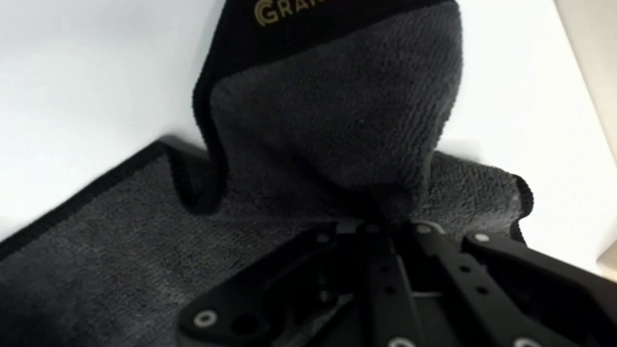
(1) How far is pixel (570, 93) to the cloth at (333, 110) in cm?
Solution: 14.2cm
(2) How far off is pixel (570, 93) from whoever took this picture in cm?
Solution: 19.3cm
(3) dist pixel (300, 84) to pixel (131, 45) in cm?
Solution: 7.2cm
